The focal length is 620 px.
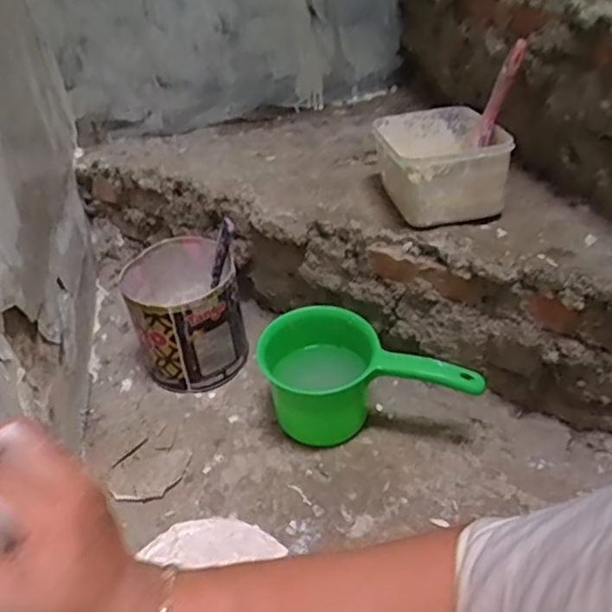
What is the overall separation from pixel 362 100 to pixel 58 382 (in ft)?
2.401

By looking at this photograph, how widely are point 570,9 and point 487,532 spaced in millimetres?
534

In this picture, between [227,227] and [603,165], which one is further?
[227,227]

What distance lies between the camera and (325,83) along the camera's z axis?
109.6 cm

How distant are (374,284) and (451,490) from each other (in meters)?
0.254

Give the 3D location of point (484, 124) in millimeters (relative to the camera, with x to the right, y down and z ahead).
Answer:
(203, -206, 706)

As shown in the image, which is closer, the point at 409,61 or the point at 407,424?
the point at 407,424

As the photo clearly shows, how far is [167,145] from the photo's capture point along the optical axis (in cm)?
101.9

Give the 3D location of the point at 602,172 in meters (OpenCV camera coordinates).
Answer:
(0.324, -0.146, 0.677)

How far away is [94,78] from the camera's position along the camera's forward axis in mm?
978

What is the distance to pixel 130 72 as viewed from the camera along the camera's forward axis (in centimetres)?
99.1

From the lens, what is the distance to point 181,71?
39.54 inches

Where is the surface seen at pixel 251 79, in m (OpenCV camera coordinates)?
(-0.092, -0.381, 1.043)

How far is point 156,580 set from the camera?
32.1 centimetres

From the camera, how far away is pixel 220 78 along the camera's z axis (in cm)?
101.9

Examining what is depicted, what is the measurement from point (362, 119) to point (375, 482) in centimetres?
60.0

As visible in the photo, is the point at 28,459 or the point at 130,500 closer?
the point at 28,459

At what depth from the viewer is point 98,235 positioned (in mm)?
1025

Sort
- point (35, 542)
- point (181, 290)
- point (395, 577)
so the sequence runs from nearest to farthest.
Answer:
1. point (35, 542)
2. point (395, 577)
3. point (181, 290)

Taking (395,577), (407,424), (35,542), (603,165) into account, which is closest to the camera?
(35,542)

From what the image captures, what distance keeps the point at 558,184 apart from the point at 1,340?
2.083ft

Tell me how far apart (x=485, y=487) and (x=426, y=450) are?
79mm

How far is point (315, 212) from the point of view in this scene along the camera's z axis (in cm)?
78.8
